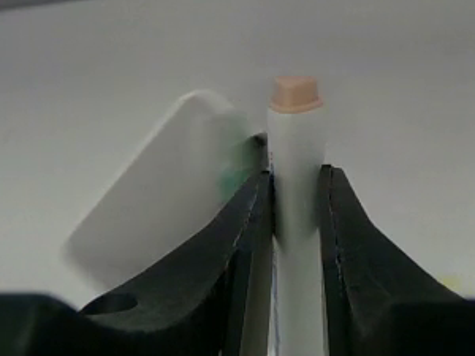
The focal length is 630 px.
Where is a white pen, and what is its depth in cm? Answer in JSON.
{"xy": [296, 133], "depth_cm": 14.2}
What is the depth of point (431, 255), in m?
0.340
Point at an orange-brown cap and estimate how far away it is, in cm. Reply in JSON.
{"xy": [296, 94], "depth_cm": 14.2}
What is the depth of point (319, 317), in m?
0.152
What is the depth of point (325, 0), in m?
0.458
